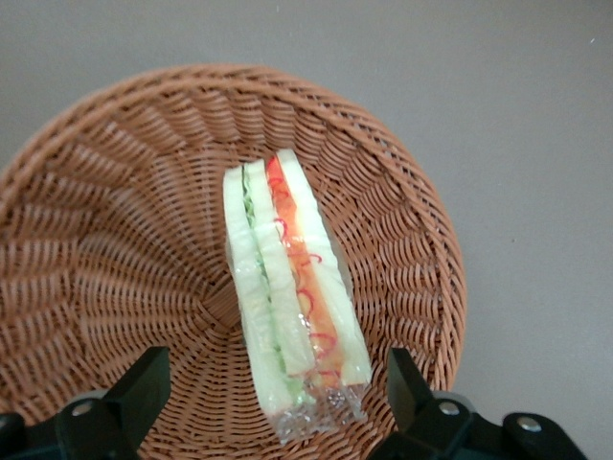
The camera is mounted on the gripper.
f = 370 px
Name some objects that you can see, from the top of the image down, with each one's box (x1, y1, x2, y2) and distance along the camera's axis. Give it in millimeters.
brown wicker basket: [0, 65, 465, 459], 251 mm
wrapped sandwich: [223, 150, 372, 443], 148 mm

